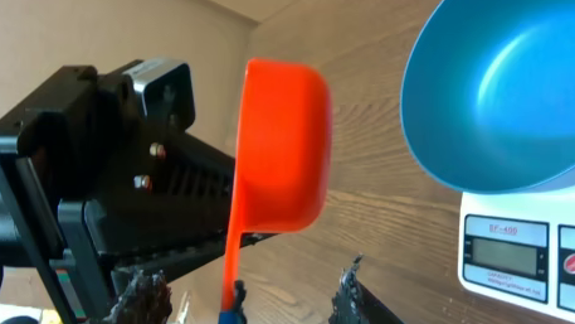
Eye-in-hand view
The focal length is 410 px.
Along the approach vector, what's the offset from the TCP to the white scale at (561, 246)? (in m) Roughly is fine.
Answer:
Looks like 0.15 metres.
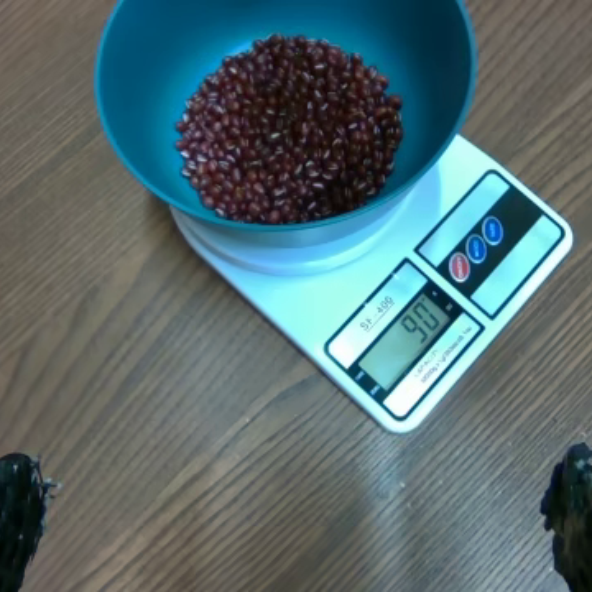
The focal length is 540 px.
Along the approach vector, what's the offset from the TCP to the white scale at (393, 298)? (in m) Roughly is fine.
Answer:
Looks like 0.18 metres.
